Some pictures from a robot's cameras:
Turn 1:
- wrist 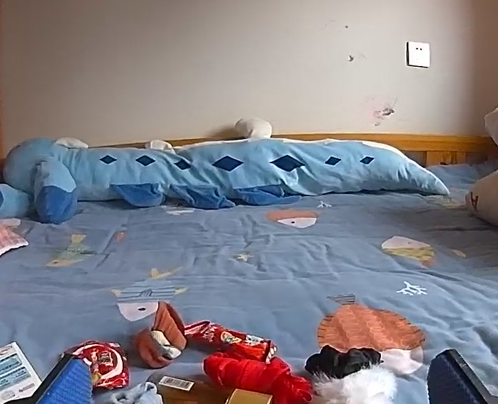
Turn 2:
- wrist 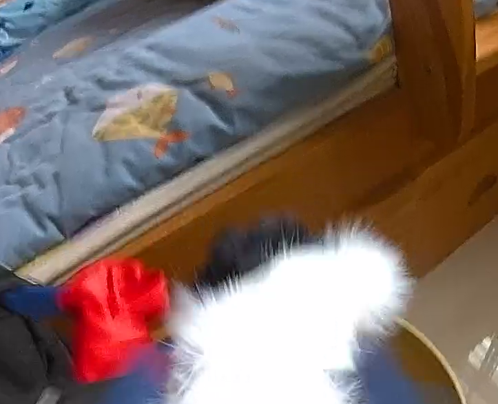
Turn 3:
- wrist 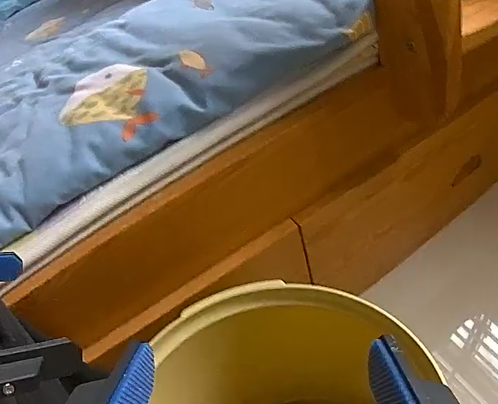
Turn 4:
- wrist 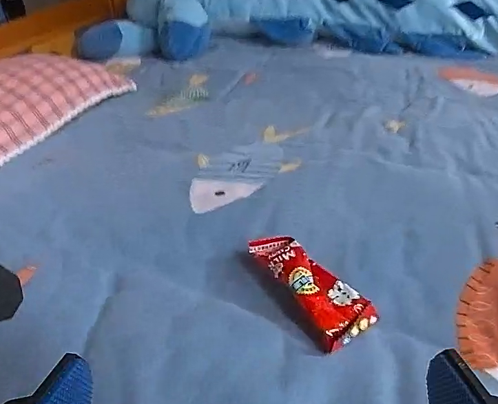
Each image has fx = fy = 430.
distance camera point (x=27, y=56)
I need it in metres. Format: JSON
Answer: {"result_m": 0.75}
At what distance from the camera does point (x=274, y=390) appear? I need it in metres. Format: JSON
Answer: {"result_m": 0.24}
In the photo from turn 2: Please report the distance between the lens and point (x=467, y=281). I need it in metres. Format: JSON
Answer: {"result_m": 0.64}
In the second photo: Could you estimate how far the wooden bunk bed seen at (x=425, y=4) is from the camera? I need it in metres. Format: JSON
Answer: {"result_m": 0.37}
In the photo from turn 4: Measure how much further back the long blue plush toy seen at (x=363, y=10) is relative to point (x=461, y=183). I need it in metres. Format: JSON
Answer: {"result_m": 0.48}
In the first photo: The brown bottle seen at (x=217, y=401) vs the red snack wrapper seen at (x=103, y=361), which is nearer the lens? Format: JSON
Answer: {"result": "brown bottle"}
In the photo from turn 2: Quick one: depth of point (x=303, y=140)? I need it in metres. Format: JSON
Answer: {"result_m": 0.44}
